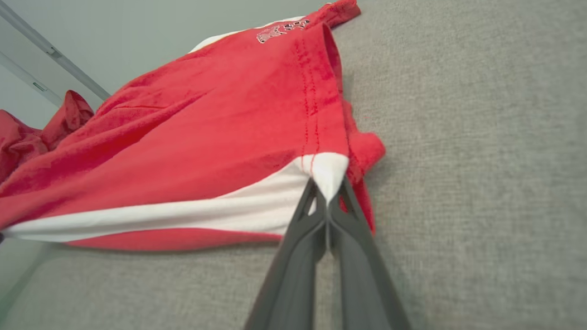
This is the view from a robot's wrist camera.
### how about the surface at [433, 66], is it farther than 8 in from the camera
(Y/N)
N.

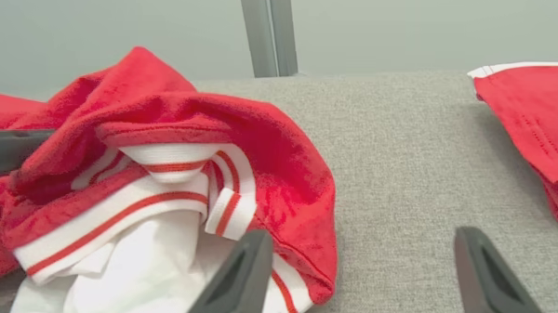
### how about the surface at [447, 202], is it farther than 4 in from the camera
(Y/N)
Y.

